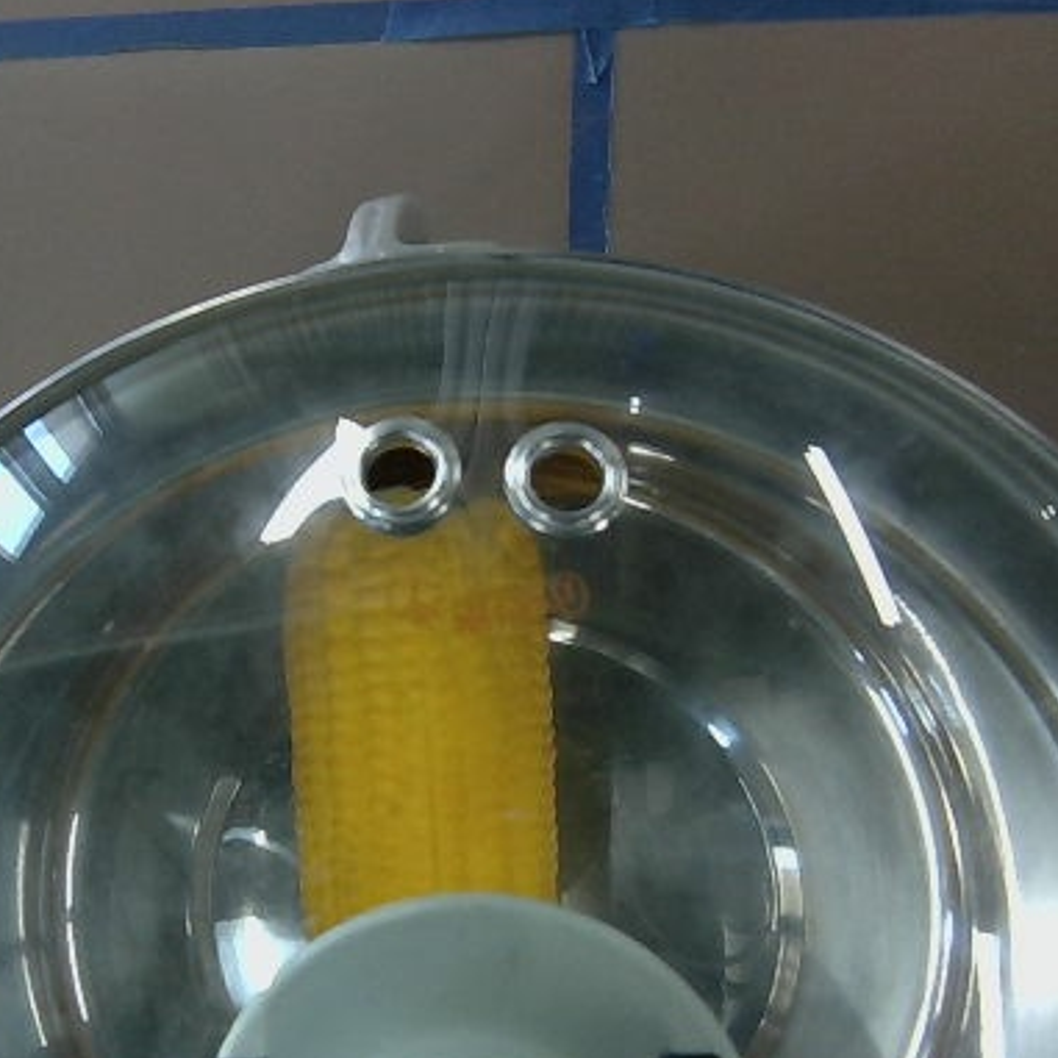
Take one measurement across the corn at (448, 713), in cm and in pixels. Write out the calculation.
Actual size: about 4.7 cm
Edge pixels: (292, 724), (550, 707)
Size in pixels = sqrt((550 - 292)^2 + (724 - 707)^2) = 259 px
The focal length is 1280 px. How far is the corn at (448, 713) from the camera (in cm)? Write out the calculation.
Depth = focal length * actual size / size in pixels = 1280 * 4.7 / 259 = 23.2 cm
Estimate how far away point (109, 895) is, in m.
0.263
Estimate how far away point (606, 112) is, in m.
0.307
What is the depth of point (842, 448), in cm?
18.8
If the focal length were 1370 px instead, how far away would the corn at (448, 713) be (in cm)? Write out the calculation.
Depth = focal length * actual size / size in pixels = 1370 * 4.7 / 259 = 24.9 cm
